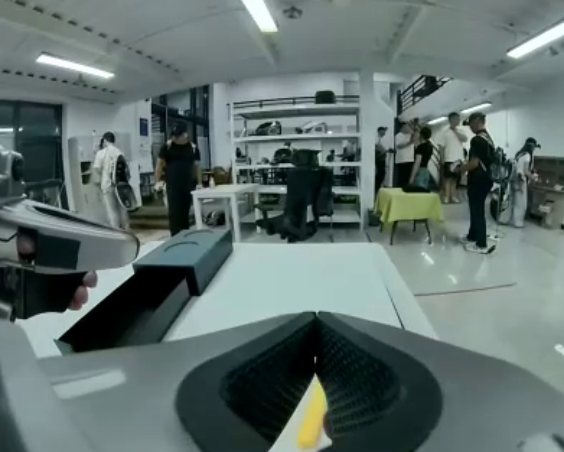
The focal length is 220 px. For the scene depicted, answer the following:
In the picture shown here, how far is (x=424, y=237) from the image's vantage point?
2601 mm

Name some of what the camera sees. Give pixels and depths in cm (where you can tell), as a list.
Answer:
- yellow handle [312, 410]
- drawer [126, 299]: 39.4 cm

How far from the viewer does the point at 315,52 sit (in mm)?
2932

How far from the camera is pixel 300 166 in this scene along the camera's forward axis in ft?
6.079

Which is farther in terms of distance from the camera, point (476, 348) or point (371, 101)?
point (371, 101)

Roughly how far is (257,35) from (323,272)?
3.063 metres

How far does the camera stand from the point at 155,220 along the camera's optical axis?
4.044 m

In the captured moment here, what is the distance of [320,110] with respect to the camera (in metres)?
2.934

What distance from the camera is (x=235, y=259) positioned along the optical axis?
606mm

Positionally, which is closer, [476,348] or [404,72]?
[476,348]

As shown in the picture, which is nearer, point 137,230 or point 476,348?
point 476,348

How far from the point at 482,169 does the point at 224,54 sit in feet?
13.515

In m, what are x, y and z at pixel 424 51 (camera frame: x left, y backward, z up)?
(-2.168, -2.348, 2.777)

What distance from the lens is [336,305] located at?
375mm

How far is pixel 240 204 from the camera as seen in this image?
369.3 centimetres

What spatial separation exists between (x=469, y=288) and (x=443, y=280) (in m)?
0.243

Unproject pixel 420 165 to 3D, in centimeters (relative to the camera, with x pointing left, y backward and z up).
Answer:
(-219.0, -294.0, 96.0)

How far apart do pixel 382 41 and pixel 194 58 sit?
3.054 metres
